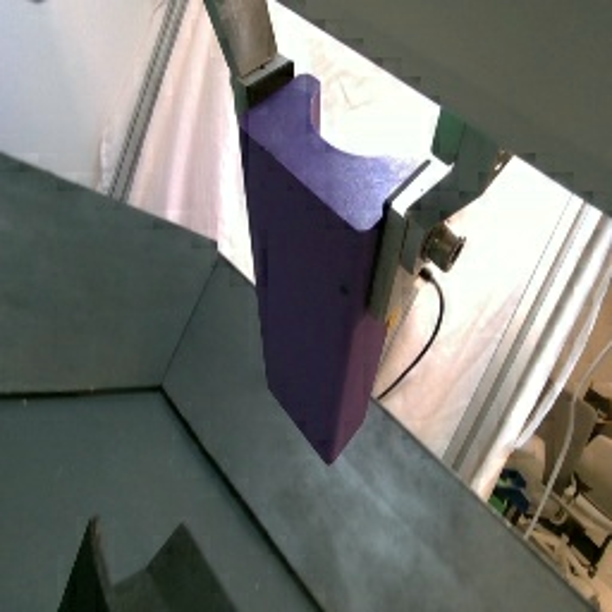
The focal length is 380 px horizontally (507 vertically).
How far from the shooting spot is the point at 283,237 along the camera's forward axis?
0.444ft

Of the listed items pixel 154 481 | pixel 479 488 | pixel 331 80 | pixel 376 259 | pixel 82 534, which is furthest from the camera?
pixel 331 80

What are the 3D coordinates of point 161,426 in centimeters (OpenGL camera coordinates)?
(-18.5, -11.9, -50.1)

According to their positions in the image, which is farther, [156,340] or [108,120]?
[108,120]

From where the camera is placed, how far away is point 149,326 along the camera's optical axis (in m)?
0.551

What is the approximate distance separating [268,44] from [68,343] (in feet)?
1.409

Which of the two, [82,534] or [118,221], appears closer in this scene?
[82,534]

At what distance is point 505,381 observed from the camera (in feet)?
1.668

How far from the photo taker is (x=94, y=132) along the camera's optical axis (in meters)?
0.947

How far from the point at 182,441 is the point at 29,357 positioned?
0.194m

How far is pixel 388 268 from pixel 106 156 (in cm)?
105.9

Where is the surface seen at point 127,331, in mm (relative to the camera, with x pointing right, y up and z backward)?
(-238, -24, -520)

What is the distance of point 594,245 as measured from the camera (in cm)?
49.4

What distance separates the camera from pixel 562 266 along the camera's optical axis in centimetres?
49.8

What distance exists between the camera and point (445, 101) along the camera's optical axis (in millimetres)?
67

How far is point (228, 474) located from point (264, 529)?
0.071 m

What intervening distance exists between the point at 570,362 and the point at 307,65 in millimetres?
638

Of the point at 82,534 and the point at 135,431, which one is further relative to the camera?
the point at 135,431

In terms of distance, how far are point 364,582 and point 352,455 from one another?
114mm

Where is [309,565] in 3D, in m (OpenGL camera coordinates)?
(0.012, -0.220, -0.424)

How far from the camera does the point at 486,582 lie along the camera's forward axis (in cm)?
41.1

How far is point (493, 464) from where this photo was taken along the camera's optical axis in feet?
1.664

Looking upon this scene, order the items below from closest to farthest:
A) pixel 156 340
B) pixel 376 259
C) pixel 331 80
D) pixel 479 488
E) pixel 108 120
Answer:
pixel 376 259 → pixel 479 488 → pixel 156 340 → pixel 331 80 → pixel 108 120
